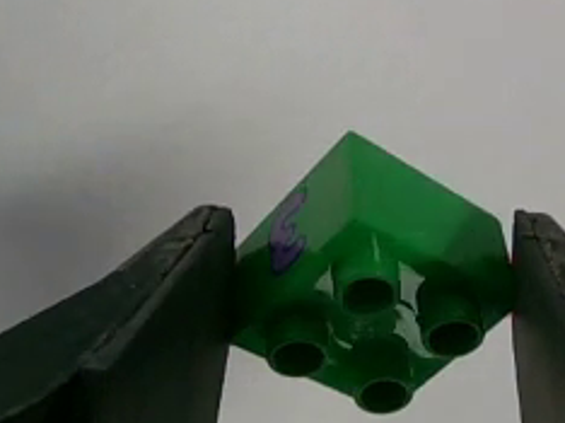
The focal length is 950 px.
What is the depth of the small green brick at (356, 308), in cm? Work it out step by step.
Real size ≈ 3.3 cm
Opposite edges: (314, 379), (433, 180)
Size in pixels = √((433 - 314)² + (379 - 180)²) = 232 px
Depth = focal length × real size / size in pixels = 950 × 3.3 / 232 = 13.5 cm
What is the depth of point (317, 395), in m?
0.326
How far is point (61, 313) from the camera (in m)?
0.100
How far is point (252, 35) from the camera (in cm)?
28.6
